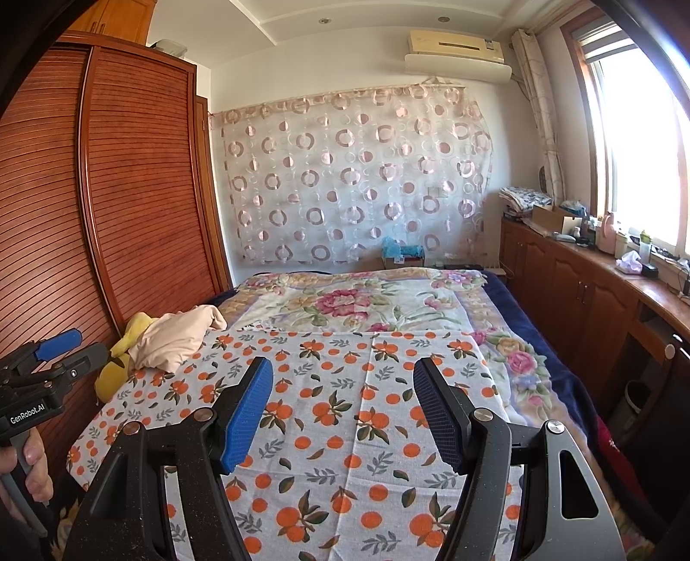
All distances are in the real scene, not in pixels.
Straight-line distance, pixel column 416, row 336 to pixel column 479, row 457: 0.4 meters.
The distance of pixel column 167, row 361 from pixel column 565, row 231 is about 2.0 meters.
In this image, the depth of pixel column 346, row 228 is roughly 2.2 meters.
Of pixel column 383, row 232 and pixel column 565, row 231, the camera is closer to pixel column 565, row 231.
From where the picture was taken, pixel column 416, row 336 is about 0.4 meters away.
